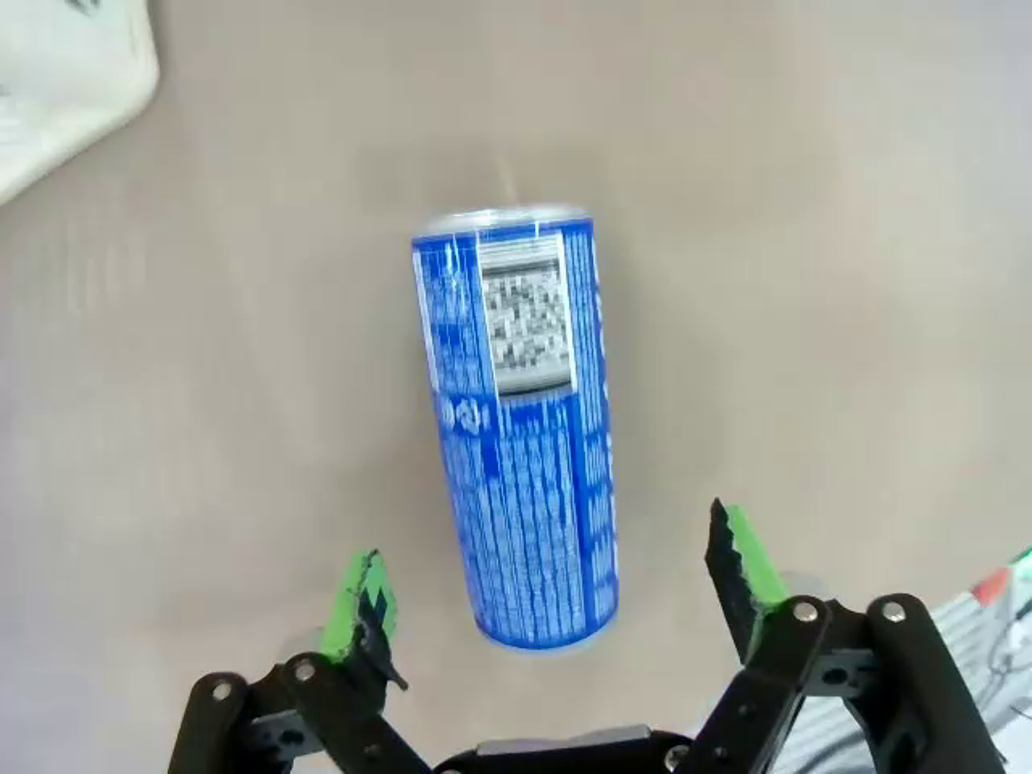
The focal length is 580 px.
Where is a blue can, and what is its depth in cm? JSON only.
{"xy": [507, 278], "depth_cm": 14.0}
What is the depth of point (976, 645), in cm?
47.2
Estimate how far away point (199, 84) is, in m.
0.161
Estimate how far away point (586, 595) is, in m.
0.170
